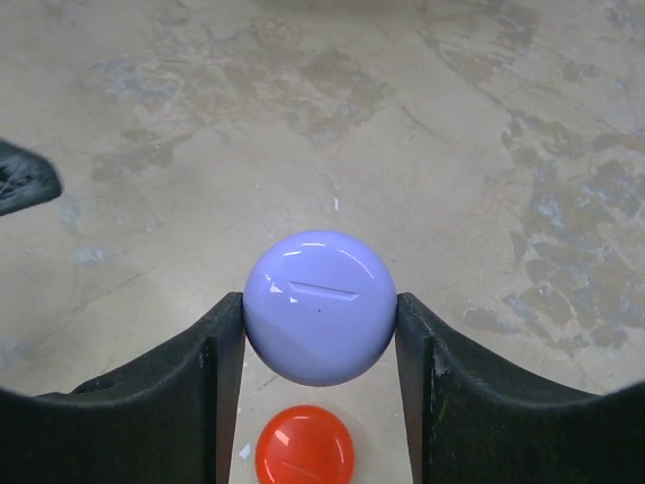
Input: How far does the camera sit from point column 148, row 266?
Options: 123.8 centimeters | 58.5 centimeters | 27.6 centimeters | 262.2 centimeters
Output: 27.6 centimeters
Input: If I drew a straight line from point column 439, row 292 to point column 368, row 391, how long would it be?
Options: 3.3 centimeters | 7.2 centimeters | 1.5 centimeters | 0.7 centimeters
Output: 7.2 centimeters
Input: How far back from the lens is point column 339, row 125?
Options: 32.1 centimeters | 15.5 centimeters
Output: 32.1 centimeters
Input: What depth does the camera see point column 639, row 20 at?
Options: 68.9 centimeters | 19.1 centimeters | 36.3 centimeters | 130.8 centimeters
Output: 36.3 centimeters
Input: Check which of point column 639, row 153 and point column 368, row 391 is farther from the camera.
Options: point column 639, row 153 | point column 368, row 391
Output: point column 639, row 153
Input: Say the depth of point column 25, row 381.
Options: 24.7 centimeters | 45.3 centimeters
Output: 24.7 centimeters
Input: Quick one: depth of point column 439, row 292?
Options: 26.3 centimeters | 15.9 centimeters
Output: 26.3 centimeters
